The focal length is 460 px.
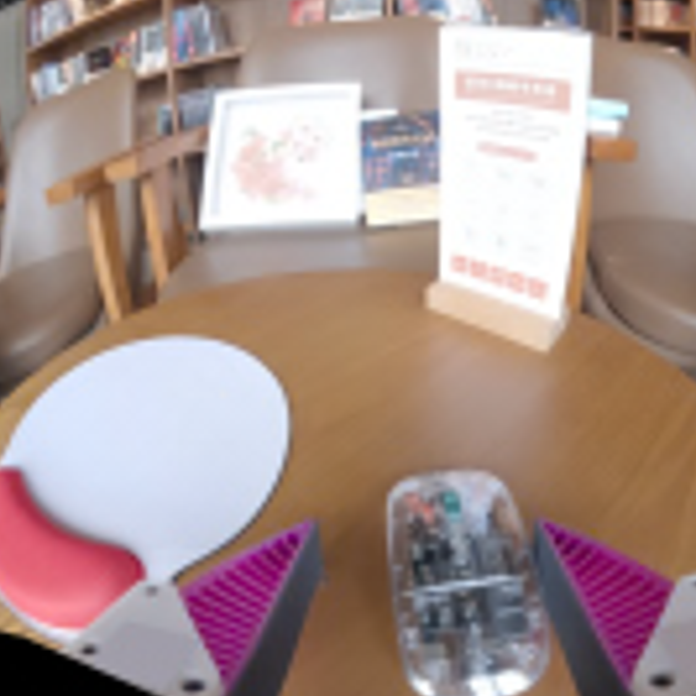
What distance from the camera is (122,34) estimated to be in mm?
1560

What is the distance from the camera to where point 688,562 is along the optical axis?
160mm

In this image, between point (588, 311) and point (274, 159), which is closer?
point (588, 311)

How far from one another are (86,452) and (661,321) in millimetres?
669

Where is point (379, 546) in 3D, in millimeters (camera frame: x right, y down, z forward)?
(12, 95, 204)

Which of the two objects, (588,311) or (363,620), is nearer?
(363,620)

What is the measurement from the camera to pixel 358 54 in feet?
2.632

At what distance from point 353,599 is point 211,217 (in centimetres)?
76.4

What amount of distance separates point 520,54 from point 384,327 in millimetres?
220

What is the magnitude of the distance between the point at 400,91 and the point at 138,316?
693 mm

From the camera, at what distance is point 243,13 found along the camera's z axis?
1.592m

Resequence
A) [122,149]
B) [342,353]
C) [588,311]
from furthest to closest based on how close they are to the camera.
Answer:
[122,149]
[588,311]
[342,353]

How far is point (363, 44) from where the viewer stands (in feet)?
2.613

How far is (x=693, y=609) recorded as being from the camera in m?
0.070

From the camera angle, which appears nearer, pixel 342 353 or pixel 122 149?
pixel 342 353

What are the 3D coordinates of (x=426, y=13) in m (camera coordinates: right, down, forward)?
(0.228, -1.254, 1.356)

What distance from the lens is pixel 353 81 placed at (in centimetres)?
81.7

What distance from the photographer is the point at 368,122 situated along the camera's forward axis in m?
0.793

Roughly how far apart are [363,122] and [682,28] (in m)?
2.753

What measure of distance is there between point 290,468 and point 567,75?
279 millimetres

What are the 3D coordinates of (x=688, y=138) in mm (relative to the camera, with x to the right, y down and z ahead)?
(743, -491, 742)

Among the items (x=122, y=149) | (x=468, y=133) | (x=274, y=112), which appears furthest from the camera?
(x=122, y=149)

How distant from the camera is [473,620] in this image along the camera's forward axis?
0.400 ft
